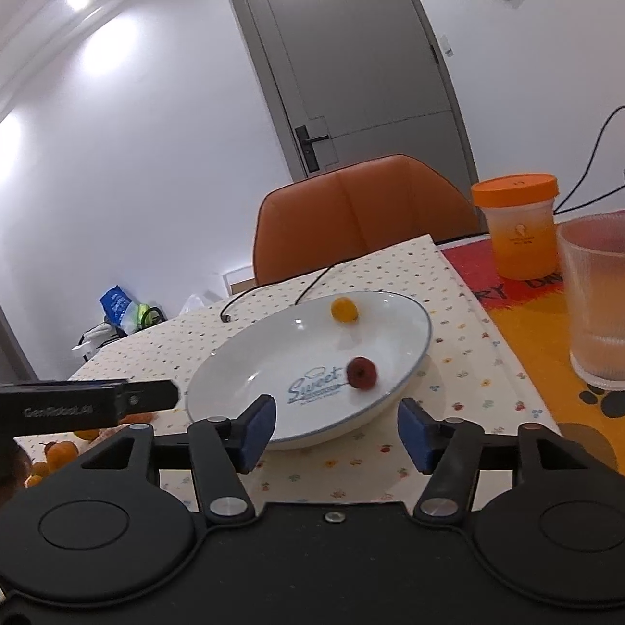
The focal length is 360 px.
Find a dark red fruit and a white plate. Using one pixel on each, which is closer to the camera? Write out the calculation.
Dark red fruit: pixel (360, 372), depth ≈ 26.4 cm
White plate: pixel (293, 356), depth ≈ 34.7 cm
Comparison: 26.4 < 34.7
Answer: dark red fruit
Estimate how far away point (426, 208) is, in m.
0.722
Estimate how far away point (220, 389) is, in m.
0.304
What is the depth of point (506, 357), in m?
0.248
